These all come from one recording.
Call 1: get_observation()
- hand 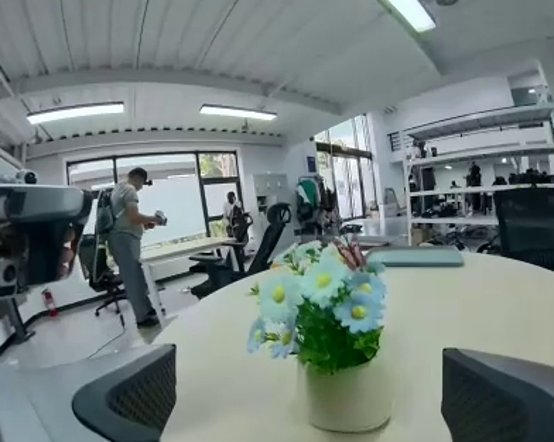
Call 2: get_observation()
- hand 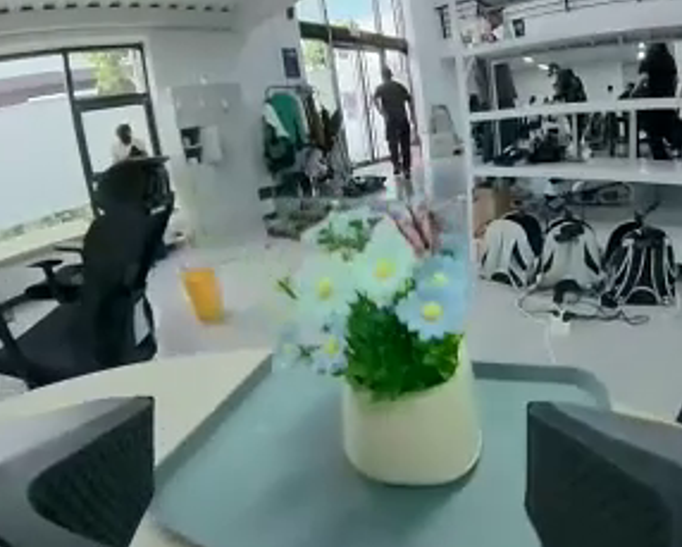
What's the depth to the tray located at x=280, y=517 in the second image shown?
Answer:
0.7 ft.
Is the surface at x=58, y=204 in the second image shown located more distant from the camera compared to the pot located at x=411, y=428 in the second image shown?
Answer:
Yes.
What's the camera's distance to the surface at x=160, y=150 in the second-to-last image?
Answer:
13.6 ft.
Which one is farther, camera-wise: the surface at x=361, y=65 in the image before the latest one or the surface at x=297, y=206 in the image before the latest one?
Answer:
The surface at x=297, y=206 in the image before the latest one.
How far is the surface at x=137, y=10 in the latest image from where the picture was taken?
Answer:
10.2 ft.
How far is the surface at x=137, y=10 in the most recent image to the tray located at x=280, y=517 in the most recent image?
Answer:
15.8 ft.
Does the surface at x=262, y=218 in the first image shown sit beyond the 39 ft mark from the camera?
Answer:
No.
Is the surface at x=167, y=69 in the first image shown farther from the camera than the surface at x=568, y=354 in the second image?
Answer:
Yes.
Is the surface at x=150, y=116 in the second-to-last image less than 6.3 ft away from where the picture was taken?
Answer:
No.
